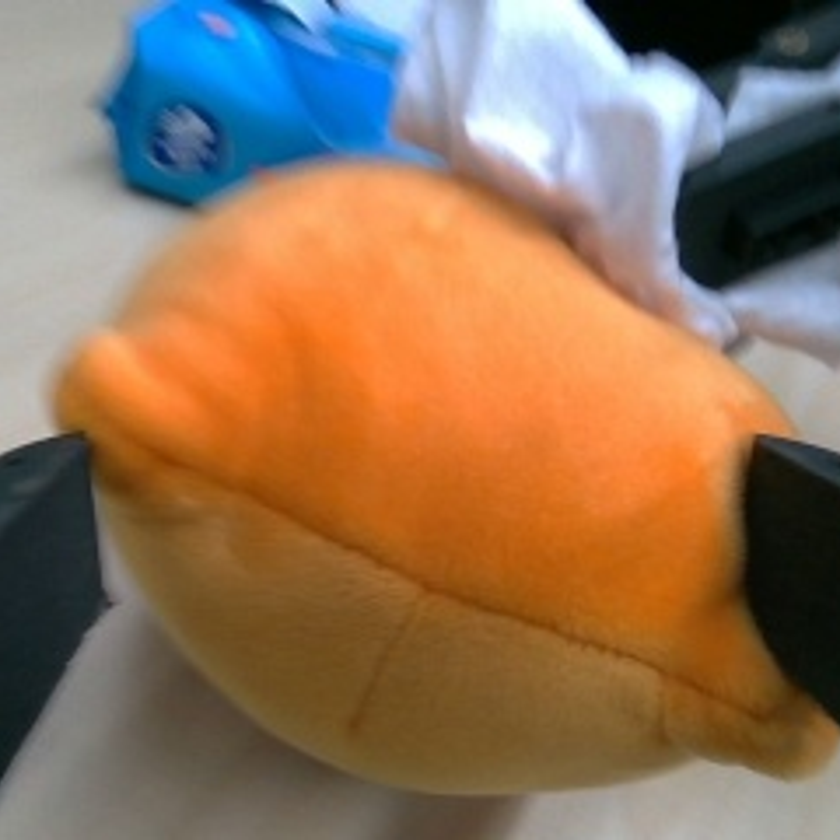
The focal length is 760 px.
in this photo, which way does the orange plush toy have to slide to end up at the white wipe: right or left?
Answer:
right
The orange plush toy remains still. In the picture, must the white wipe travel down or up to get to it?
Answer:
down
Looking at this image, is the orange plush toy narrow enough for a gripper whose fingers open to 0.2 m? (yes/no)
Answer:
Yes
